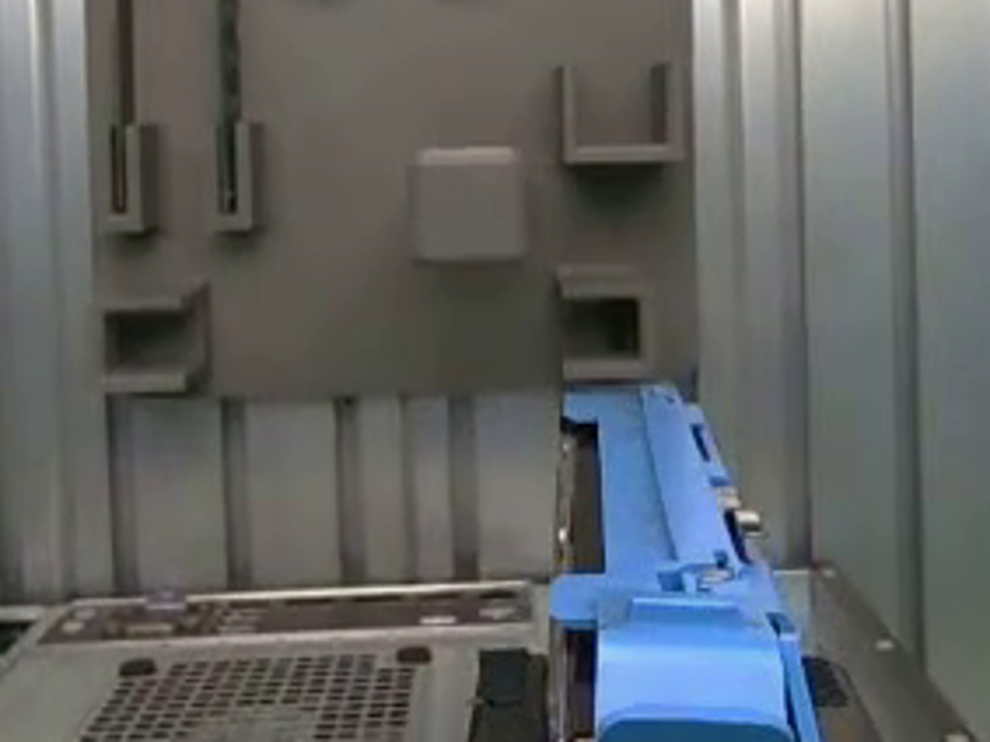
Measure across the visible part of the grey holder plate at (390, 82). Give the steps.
True size ≈ 20.2 cm
Edge pixels: (88, 85), (689, 71)
Size in the image = √((689 − 88)² + (85 − 71)²) = 601 px
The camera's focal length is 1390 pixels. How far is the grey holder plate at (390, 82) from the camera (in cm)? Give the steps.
Distance from the camera = focal length × true size / size in the image = 1390 × 20.2 / 601 = 46.7 cm
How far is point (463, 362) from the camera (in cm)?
48.1
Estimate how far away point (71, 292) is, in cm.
48.2
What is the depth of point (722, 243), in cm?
49.2
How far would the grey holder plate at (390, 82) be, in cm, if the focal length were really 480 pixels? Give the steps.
Distance from the camera = focal length × true size / size in the image = 480 × 20.2 / 601 = 16.1 cm
